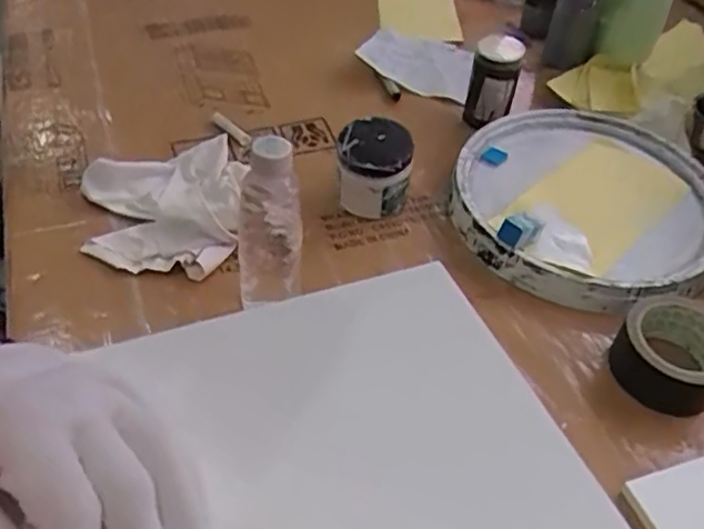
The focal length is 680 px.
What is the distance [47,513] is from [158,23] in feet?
3.048

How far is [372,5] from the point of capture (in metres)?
1.123

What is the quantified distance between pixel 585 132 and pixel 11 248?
639mm

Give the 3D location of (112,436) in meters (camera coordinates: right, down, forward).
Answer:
(-0.096, 0.069, 0.274)

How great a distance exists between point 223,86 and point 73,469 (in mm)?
734

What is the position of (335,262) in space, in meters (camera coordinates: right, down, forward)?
(-0.017, -0.002, 0.706)

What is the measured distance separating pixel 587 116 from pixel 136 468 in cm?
67.1

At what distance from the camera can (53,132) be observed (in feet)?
2.780

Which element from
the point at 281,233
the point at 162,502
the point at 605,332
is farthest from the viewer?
the point at 605,332

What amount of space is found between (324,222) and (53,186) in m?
0.306

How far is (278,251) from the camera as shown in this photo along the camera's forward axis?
0.568m

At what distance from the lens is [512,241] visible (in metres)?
0.659

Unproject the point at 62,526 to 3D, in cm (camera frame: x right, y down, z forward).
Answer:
(-10.5, 9.5, 24.7)

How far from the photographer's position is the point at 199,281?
66.4 cm

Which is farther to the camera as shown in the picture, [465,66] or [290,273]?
[465,66]

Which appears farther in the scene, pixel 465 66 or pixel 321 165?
pixel 465 66

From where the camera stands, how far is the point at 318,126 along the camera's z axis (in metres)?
0.843

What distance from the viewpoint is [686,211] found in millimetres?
713

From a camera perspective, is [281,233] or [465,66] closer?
[281,233]

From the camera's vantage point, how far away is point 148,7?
3.545 ft

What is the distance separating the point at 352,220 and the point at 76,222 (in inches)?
11.48

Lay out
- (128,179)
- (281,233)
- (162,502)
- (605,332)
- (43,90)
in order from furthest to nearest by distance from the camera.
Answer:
(43,90) → (128,179) → (605,332) → (281,233) → (162,502)

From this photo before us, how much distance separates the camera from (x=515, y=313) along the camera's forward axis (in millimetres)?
673
